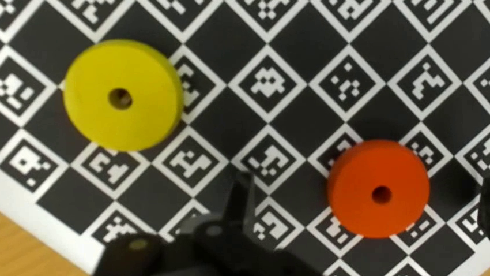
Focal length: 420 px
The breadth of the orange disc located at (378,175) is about 0.04 meters.
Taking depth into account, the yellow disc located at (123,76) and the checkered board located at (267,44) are 0.05 meters apart.
